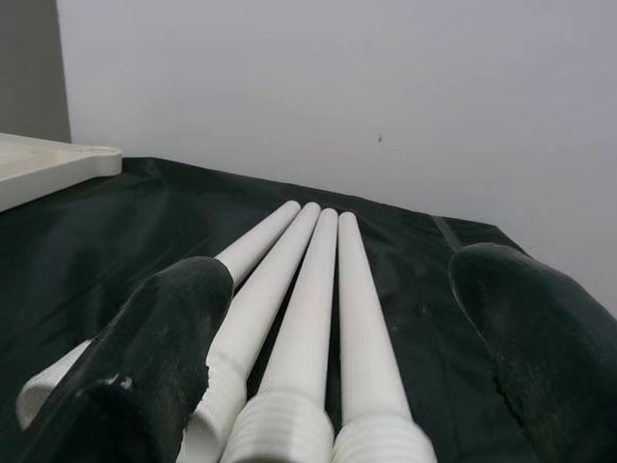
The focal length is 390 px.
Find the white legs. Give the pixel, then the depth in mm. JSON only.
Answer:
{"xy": [298, 318], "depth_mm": 242}

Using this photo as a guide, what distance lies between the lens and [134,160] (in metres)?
0.655

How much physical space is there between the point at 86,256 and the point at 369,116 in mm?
426

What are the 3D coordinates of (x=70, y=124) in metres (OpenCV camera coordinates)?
(-0.412, -0.176, 0.672)

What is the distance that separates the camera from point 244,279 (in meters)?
0.336

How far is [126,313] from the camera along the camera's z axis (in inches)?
2.65

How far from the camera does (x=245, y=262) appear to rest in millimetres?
340

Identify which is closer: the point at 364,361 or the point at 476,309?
the point at 476,309

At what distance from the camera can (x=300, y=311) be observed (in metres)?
0.251

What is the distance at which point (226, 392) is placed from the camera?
16.7 centimetres

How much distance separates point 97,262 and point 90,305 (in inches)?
2.80

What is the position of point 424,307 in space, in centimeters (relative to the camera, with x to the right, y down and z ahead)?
(10.4, 7.3, 35.1)

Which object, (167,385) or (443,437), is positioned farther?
(443,437)

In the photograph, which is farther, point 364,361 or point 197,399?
point 364,361

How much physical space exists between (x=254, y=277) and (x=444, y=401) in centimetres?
15.6

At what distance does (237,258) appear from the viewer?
0.339 meters

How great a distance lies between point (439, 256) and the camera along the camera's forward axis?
49.6 centimetres

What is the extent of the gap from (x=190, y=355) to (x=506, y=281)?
2.54 inches
